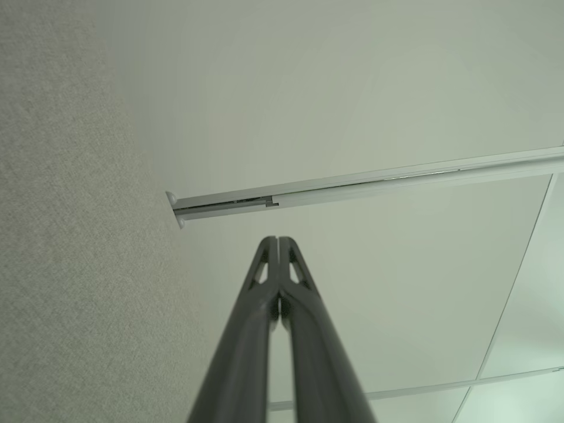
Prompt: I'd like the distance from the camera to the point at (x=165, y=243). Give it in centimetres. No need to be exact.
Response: 37 centimetres.

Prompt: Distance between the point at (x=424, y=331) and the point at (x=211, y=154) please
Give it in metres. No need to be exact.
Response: 1.00 metres.

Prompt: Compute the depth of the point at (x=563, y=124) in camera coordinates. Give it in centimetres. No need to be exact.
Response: 71 centimetres.

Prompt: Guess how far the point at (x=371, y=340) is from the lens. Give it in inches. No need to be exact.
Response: 43 inches.

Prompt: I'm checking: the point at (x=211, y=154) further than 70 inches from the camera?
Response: No.

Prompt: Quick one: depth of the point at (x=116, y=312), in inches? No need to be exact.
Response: 9 inches.

